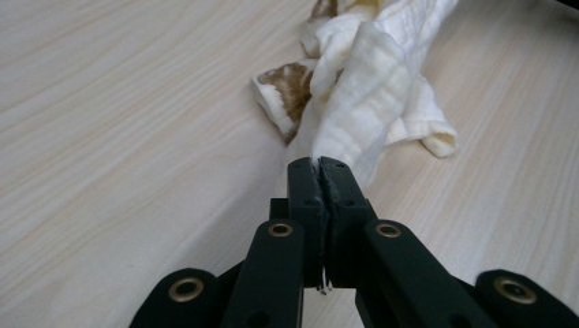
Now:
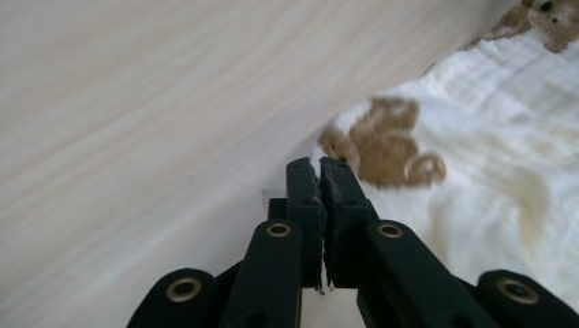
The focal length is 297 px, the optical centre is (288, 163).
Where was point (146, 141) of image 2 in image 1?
[65, 112]
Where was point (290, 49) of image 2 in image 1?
[199, 31]
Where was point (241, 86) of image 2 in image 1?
[154, 62]
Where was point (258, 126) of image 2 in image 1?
[169, 93]
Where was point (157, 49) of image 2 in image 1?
[75, 36]
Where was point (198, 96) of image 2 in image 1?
[114, 72]
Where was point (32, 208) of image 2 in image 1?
out of view
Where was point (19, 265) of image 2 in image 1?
out of view
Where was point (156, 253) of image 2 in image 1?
[74, 201]
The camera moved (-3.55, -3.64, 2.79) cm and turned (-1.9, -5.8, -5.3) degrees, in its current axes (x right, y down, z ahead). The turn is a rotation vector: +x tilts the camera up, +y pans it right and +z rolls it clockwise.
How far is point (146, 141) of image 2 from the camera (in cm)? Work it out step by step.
In image 1: (65, 112)
Lens distortion: small
With the camera's turn undone = (65, 112) rotated by (1.9, 5.8, 5.3) degrees = (113, 88)
Parallax in y = 88 - 141 = -53 px
Pixels from centre = 88 - 163 = -75 px
Depth = (focal length * move down - pixels from centre * move ahead) / parallax = (297 * (-3.64) - (-75) * 2.79) / (-53) = (-1081.08 - (-209.25)) / (-53) = -871.83 / (-53) = 16.4 cm
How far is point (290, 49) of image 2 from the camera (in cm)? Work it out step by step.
In image 1: (199, 31)
Lens distortion: small
With the camera's turn undone = (199, 31) rotated by (1.9, 5.8, 5.3) degrees = (243, 16)
Parallax in x = 243 - 290 = -47 px
Pixels from centre = 243 - 288 = -45 px
Depth = (focal length * move right - pixels from centre * move ahead) / parallax = (297 * (-3.55) - (-45) * 2.79) / (-47) = (-1054.35 - (-125.55)) / (-47) = -928.8 / (-47) = 19.8 cm
